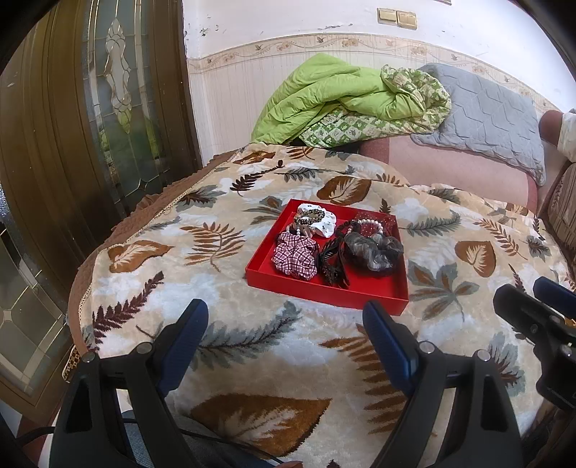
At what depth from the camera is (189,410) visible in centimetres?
18.2

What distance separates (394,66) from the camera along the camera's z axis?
0.619 meters

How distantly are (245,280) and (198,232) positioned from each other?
195mm

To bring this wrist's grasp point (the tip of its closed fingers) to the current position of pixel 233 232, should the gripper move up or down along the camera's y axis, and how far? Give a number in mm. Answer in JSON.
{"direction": "up", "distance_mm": 55}

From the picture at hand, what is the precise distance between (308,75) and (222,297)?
83.1 cm

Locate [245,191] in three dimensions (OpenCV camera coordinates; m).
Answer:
(-0.114, -0.142, 0.607)

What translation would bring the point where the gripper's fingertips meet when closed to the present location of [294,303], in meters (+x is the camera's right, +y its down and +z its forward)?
(0.012, 0.050, 0.166)

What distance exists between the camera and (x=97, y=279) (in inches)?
12.21

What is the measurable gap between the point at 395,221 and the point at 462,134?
1.596ft

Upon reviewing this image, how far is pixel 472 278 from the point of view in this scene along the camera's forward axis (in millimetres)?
307

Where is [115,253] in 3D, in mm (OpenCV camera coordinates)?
(-385, 26, 390)

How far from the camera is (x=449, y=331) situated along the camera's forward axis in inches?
9.17

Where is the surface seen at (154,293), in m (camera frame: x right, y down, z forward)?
(-0.218, 0.086, 0.313)

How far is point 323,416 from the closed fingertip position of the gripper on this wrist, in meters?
0.169

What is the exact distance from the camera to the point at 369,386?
202mm

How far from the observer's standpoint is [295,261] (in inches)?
12.74

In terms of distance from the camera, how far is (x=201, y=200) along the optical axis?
1.882 feet

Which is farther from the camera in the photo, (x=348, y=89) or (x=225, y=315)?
(x=348, y=89)

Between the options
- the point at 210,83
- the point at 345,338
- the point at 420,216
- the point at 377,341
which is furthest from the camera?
the point at 210,83

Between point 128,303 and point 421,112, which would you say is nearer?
point 128,303

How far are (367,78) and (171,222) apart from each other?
2.552ft

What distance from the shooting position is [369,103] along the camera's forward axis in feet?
1.963

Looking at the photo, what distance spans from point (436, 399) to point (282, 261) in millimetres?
302

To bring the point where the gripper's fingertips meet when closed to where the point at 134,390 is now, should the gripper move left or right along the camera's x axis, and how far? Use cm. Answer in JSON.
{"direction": "left", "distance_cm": 4.9}

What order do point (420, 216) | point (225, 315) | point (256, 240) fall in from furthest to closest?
point (420, 216), point (256, 240), point (225, 315)

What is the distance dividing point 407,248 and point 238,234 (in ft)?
1.144

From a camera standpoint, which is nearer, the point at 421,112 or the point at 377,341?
the point at 377,341
